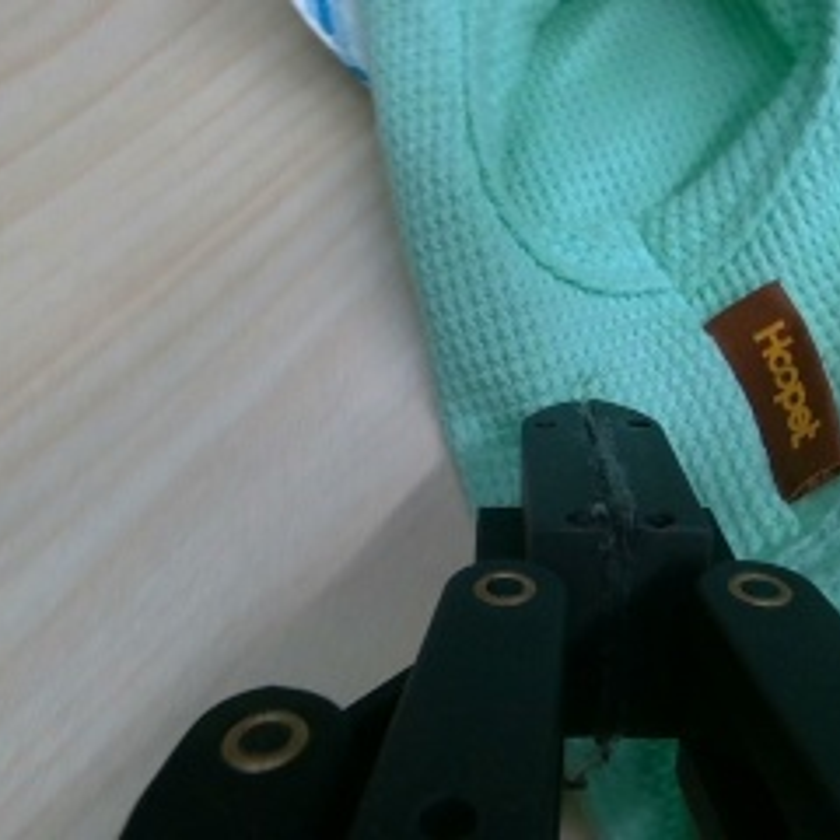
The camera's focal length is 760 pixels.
In reality, the brown label at (x=761, y=337) is 1.0 centimetres wide.
The brown label at (x=761, y=337) lies at roughly 10.5 centimetres from the camera.
The longest visible dimension of the brown label at (x=761, y=337) is 2.8 centimetres.
